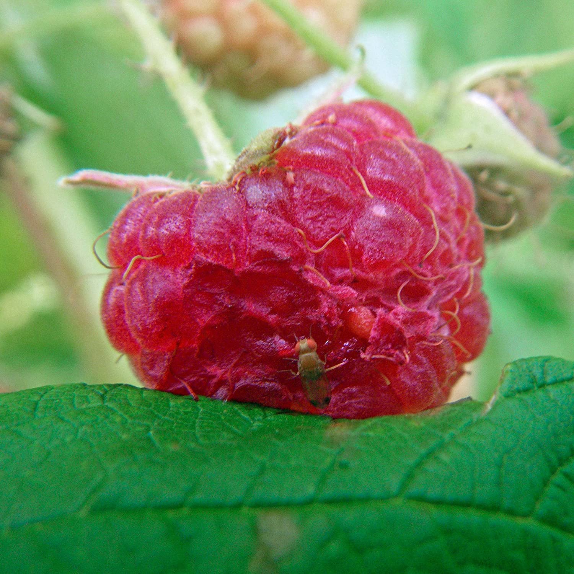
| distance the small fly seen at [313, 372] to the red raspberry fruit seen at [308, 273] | 0.5 centimetres |
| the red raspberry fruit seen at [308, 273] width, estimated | 1.8 centimetres |
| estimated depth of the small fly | 4.4 centimetres |
